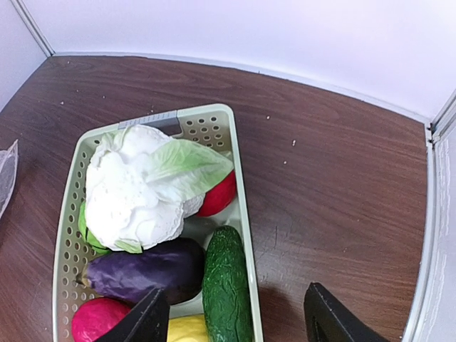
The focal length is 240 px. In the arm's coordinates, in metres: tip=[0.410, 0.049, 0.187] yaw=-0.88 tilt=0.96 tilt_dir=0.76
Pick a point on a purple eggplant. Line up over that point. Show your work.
Purple eggplant: pixel (172, 266)
Where the gripper would land: (247, 299)
Error right in the picture ~ -0.067 m
Error up in the picture ~ 0.028 m
Picture right, in the arm's axes = (cos(yaw), sin(yaw)) = (cos(-0.88), sin(-0.88)) = (0.637, -0.771)
Picture up, in the arm's axes = (-sin(yaw), cos(yaw)) = (0.771, 0.637)
Move = error right * picture right + error up * picture up = -0.067 * (0.637, -0.771) + 0.028 * (0.771, 0.637) = (-0.021, 0.069) m
Goal = tip + move = (0.410, 0.049) + (-0.021, 0.069) = (0.389, 0.118) m
Distance to move = sqrt((-0.021)**2 + 0.069**2) = 0.072 m
Lined up already (within 0.02 m)? 0.072 >= 0.02, so no
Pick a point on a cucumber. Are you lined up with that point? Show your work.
Cucumber: pixel (225, 283)
Where the gripper would land: (247, 299)
Error right in the picture ~ -0.019 m
Error up in the picture ~ 0.015 m
Picture right, in the arm's axes = (cos(yaw), sin(yaw)) = (cos(-0.88), sin(-0.88)) = (0.637, -0.771)
Picture up, in the arm's axes = (-sin(yaw), cos(yaw)) = (0.771, 0.637)
Move = error right * picture right + error up * picture up = -0.019 * (0.637, -0.771) + 0.015 * (0.771, 0.637) = (-0.001, 0.024) m
Goal = tip + move = (0.410, 0.049) + (-0.001, 0.024) = (0.409, 0.073) m
Distance to move = sqrt((-0.001)**2 + 0.024**2) = 0.024 m
Lined up (within 0.02 m)? 0.024 >= 0.02, so no
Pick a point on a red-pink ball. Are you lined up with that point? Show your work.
Red-pink ball: pixel (98, 315)
Where the gripper would land: (247, 299)
Error right in the picture ~ -0.146 m
Error up in the picture ~ -0.029 m
Picture right, in the arm's axes = (cos(yaw), sin(yaw)) = (cos(-0.88), sin(-0.88)) = (0.637, -0.771)
Picture up, in the arm's axes = (-sin(yaw), cos(yaw)) = (0.771, 0.637)
Move = error right * picture right + error up * picture up = -0.146 * (0.637, -0.771) + (-0.029) * (0.771, 0.637) = (-0.115, 0.094) m
Goal = tip + move = (0.410, 0.049) + (-0.115, 0.094) = (0.295, 0.143) m
Distance to move = sqrt((-0.115)**2 + 0.094**2) = 0.149 m
Lined up (within 0.02 m)? 0.149 >= 0.02, so no
